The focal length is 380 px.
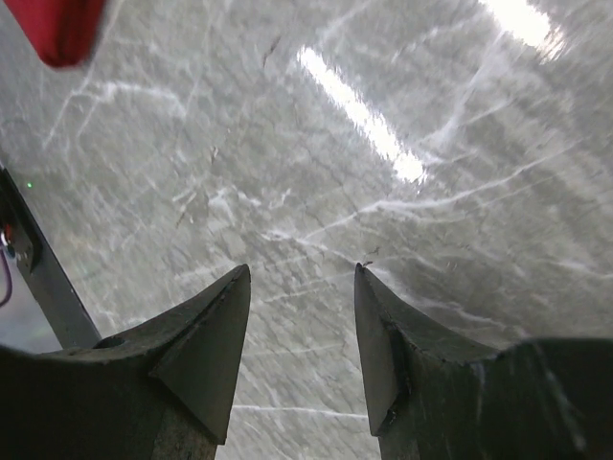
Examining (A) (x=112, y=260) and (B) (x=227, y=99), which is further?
(A) (x=112, y=260)

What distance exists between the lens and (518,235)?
0.14 meters

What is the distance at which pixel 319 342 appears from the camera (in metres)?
0.21

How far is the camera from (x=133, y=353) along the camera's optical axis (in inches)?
2.55

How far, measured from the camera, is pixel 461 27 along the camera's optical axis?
132 mm

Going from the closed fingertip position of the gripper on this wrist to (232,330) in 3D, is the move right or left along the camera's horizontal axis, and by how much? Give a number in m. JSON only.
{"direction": "left", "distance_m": 0.020}

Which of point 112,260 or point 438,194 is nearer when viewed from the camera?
point 438,194

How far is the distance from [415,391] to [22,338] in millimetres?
740

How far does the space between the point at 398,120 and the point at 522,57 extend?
0.05m

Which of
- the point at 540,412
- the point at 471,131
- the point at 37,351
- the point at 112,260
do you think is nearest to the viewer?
the point at 540,412

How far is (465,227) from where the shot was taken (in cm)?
14.8

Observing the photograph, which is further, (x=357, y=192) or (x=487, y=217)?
(x=357, y=192)

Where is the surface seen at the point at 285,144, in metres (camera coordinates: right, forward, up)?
(-0.014, 0.192, 0.043)

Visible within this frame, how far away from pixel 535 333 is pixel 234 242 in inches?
6.58

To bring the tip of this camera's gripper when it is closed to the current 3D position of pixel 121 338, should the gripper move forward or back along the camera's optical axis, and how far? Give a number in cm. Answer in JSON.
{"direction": "back", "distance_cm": 7.1}

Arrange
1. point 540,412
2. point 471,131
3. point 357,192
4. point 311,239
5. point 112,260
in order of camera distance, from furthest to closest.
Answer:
point 112,260, point 311,239, point 357,192, point 471,131, point 540,412

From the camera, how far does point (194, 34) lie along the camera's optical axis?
8.35 inches

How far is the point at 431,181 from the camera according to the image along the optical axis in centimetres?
15.2

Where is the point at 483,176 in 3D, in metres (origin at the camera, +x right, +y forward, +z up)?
(0.063, 0.140, 0.019)

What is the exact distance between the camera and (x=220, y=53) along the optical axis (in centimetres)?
20.4

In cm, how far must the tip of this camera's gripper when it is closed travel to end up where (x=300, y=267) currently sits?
5.8

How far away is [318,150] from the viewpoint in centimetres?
18.1

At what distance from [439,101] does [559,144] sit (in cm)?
4.4

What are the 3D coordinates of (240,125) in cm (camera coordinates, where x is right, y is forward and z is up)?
(-4.0, 20.8, 5.7)

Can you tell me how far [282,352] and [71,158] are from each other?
0.28 metres

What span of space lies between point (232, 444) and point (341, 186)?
0.24 meters

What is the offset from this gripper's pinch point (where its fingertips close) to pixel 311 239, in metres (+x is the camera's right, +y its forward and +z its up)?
(0.004, 0.048, 0.013)
